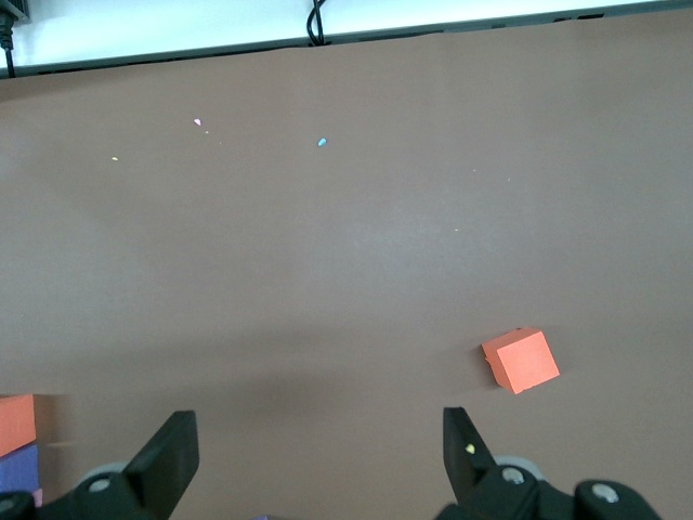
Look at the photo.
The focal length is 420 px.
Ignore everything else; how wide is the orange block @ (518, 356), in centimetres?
~7.5 cm.

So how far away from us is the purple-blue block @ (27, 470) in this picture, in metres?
~0.544 m.

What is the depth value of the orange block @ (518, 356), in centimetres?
~51.0 cm.

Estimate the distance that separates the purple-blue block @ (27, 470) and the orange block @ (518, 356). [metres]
~0.647 m.

